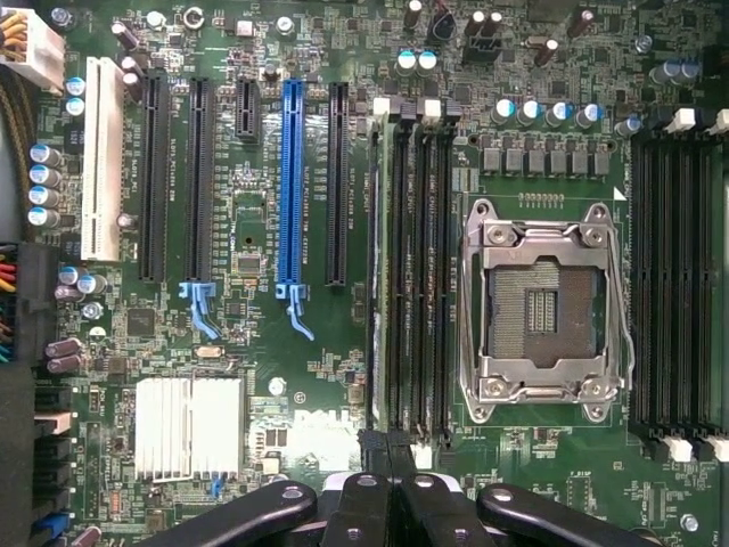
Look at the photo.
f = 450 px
1. Camera-to-pixel [296, 335] range? Report lengths in centimeters.
20.4cm
2. Let me know the depth of pixel [597, 482]. Report lengths in centimeters.
21.0cm
3. the depth at pixel [24, 172]? Report lengths in centimeters.
19.5cm
